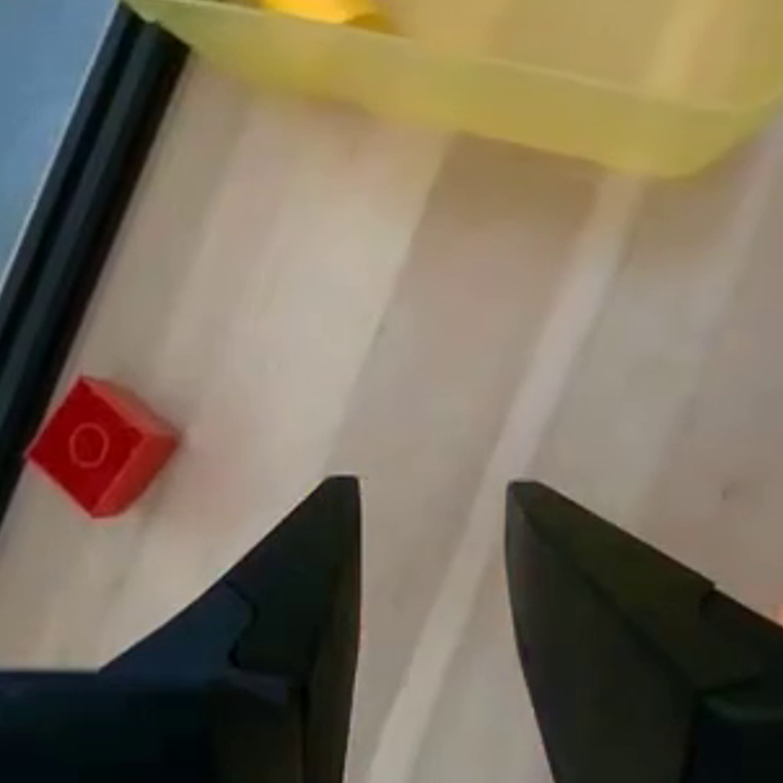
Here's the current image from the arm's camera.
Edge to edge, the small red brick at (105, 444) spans 3.6 centimeters.
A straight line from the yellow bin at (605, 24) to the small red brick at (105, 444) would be 20.0 centimeters long.
